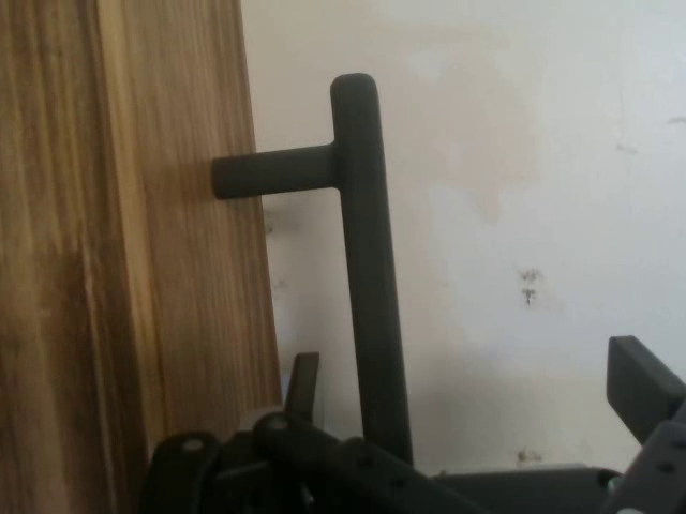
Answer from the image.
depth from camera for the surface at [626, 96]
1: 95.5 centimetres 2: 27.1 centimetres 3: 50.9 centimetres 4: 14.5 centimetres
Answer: 2
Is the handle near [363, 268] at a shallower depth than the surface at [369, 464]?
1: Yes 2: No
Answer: 2
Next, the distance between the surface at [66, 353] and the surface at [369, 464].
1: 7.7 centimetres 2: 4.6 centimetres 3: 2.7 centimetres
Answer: 1
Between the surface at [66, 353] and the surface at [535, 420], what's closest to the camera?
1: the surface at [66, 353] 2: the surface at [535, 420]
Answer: 1
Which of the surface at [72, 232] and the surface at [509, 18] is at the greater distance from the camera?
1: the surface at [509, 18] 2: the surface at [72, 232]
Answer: 1
